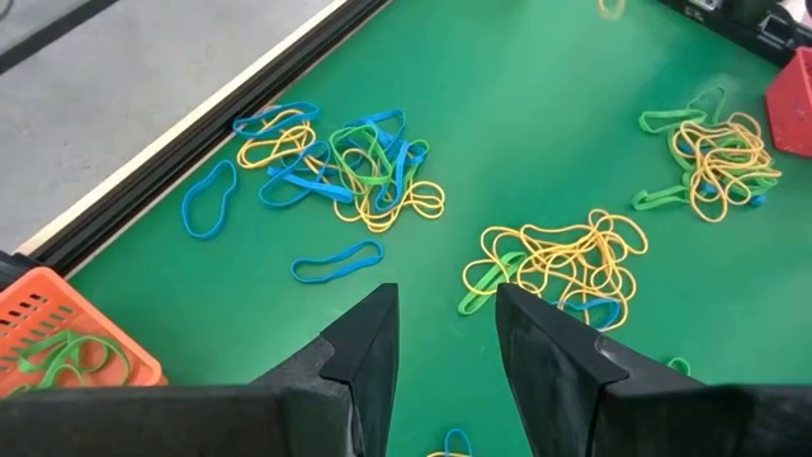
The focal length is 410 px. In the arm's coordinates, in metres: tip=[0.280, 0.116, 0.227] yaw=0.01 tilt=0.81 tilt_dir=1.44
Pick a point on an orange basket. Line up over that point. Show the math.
Orange basket: at (43, 306)
Where the gripper would land: (381, 386)
Error right in the image ≈ -0.233 m
Error up in the image ≈ 0.044 m
Image right, in the arm's axes = (cos(yaw), sin(yaw)) = (cos(0.01), sin(0.01)) = (1.000, 0.010)
Image up, in the arm's axes = (-sin(yaw), cos(yaw)) = (-0.010, 1.000)
Move = error right × image right + error up × image up = -0.233 × (1.000, 0.010) + 0.044 × (-0.010, 1.000) = (-0.233, 0.042) m
Target = tip + move = (0.280, 0.116) + (-0.233, 0.042) = (0.047, 0.158) m
Distance to move = √((-0.233)² + 0.042²) = 0.237 m
Lined up already (within 0.02 m)? 0.237 ≥ 0.02, so no
